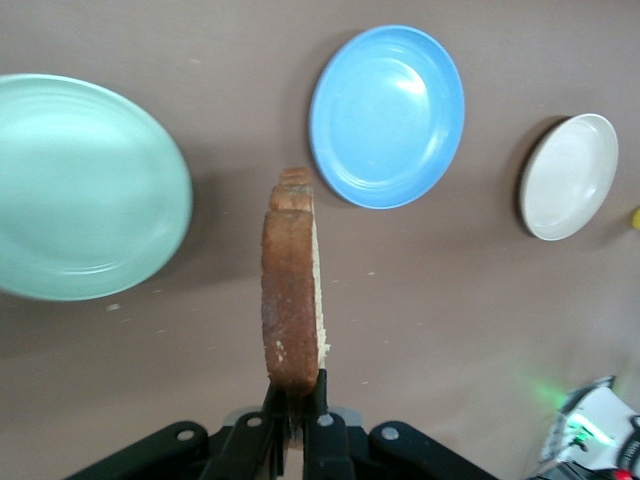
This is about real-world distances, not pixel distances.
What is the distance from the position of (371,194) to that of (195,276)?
0.227 metres

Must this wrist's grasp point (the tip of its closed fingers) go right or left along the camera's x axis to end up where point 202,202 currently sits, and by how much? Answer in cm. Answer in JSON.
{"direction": "left", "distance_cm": 11.7}

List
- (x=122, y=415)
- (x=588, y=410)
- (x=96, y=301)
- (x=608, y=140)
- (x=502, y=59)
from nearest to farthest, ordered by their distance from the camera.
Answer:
(x=96, y=301)
(x=122, y=415)
(x=502, y=59)
(x=608, y=140)
(x=588, y=410)

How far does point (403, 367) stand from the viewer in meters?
0.635

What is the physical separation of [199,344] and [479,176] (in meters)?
0.440

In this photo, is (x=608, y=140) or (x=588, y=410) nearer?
(x=608, y=140)

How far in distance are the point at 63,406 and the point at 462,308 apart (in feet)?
1.859

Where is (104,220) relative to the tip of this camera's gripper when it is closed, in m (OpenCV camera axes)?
(-0.200, -0.085, 0.206)

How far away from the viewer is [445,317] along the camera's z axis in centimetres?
63.3

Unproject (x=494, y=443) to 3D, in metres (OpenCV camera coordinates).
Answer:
(0.381, 0.444, 0.856)

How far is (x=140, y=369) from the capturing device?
44.7 cm

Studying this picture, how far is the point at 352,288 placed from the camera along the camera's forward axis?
1.742ft

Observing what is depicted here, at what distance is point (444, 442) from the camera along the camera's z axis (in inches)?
30.23

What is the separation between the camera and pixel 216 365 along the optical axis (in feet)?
1.600

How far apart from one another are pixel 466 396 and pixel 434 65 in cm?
59.9

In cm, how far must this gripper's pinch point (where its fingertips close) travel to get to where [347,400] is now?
48.4

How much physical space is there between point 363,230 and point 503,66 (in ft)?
0.922

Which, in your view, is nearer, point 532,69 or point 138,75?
point 138,75

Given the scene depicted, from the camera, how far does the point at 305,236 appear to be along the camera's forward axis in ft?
0.432

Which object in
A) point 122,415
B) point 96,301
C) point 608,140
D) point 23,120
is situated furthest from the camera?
point 608,140

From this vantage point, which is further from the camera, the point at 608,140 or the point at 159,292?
the point at 608,140

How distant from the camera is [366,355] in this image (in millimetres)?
590

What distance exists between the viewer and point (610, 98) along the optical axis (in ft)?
1.981

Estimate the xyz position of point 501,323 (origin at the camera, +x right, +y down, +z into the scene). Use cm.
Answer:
(32.3, 14.4, 70.0)

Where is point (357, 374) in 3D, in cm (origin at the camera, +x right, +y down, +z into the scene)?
(5.2, 20.1, 59.8)

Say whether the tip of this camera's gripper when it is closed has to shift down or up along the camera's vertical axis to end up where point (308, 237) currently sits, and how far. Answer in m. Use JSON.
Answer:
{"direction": "up", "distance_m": 0.065}

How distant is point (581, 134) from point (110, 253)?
0.670 metres
